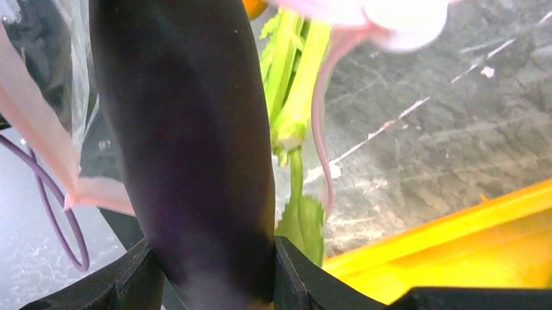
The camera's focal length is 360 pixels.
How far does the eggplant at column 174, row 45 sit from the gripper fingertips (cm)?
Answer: Right now, the eggplant at column 174, row 45 is 9.1 cm from the gripper tips.
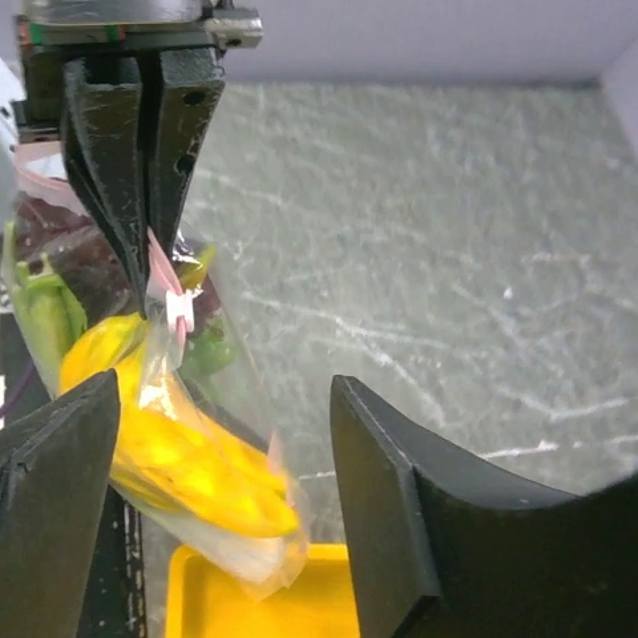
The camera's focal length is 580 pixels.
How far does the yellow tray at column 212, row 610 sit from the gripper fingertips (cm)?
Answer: Right now, the yellow tray at column 212, row 610 is 41.4 cm from the gripper tips.
